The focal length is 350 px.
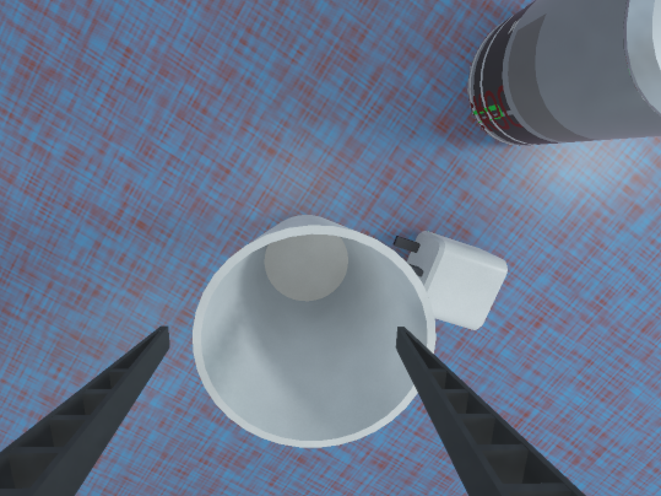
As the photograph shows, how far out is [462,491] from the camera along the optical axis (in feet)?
0.951

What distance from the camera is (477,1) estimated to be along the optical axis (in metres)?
0.204

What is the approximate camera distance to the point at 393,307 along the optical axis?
0.520 ft

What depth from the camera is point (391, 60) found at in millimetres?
206

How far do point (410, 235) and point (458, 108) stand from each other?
82 mm

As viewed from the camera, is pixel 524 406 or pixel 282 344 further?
pixel 524 406

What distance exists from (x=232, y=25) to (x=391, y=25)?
0.092 meters

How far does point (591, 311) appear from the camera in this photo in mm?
261

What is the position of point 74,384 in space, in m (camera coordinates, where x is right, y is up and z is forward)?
(-0.182, -0.097, 0.236)

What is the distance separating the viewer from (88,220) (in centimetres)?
21.0

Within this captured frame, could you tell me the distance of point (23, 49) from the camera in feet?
0.603

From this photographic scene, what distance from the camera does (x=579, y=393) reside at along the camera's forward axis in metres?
0.277

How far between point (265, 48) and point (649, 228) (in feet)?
0.906

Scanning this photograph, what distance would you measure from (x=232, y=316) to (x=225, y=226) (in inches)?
3.22

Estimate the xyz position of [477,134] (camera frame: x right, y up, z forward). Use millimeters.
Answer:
(91, 71, 222)
